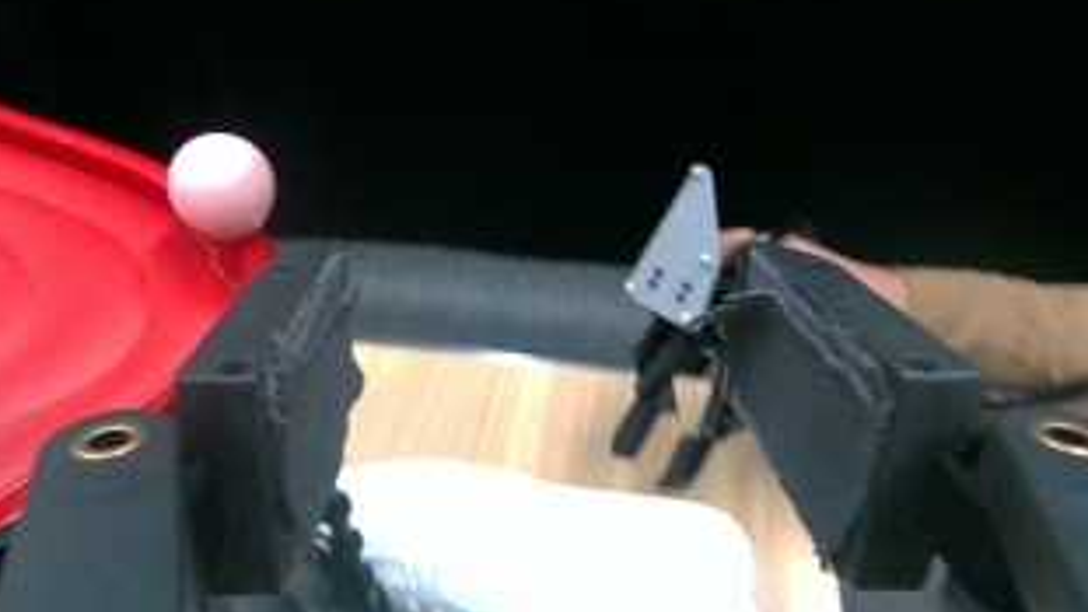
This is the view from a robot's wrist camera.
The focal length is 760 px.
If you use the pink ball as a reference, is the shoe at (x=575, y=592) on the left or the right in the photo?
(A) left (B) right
B
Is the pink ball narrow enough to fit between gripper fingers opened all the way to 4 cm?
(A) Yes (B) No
A
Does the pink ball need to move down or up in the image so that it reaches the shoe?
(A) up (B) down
B
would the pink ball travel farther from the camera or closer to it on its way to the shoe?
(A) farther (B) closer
A
